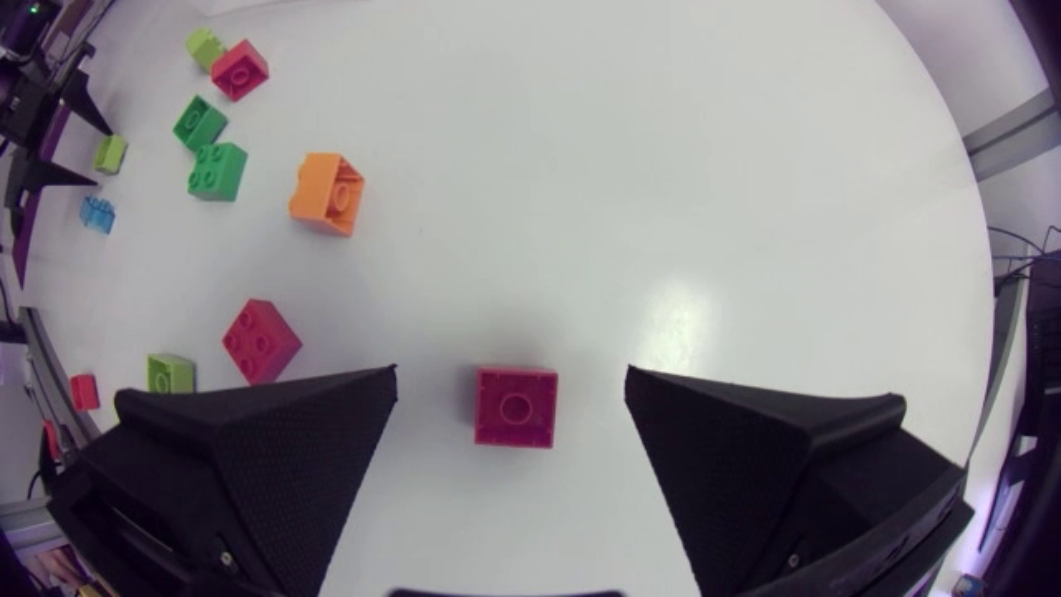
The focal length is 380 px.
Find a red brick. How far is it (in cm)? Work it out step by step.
Position in the image: (516, 407)
Edges: (474, 405), (556, 410)
Size in the image = sqrt((556 - 474)^2 + (410 - 405)^2) = 82 px
Real size ≈ 3.3 cm
Distance from the camera = focal length * real size / size in the image = 380 * 3.3 / 82 = 15.3 cm
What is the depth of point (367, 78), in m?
0.187
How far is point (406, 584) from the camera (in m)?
0.152
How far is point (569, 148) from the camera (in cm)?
18.0
